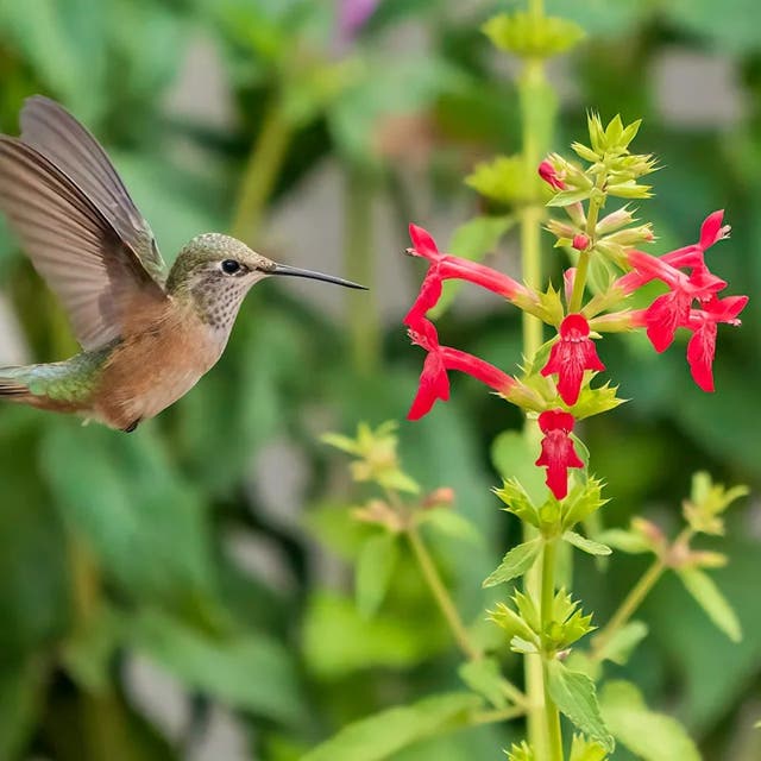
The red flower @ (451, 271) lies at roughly 32 cm from the camera.
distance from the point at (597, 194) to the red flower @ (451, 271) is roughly 5 cm
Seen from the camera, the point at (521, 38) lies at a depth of 44 cm.
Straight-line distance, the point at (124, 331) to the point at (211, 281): 3 cm.
